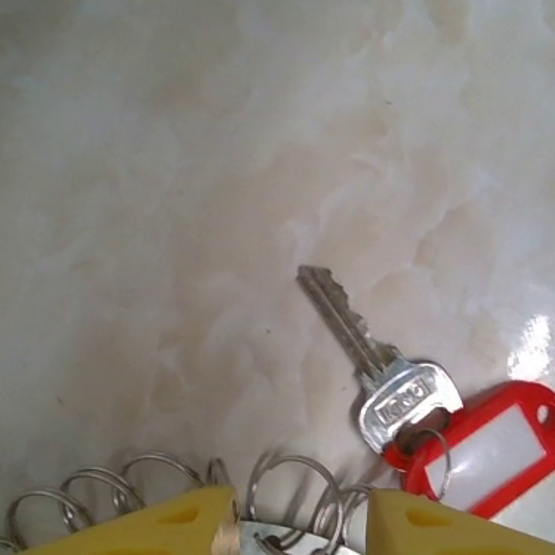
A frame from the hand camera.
sideways alignment to the red plastic tag near (520, 484) ... 50 mm to the right.
approach-axis distance from the fingertips to the red plastic tag near (520, 484) ... 34 mm.
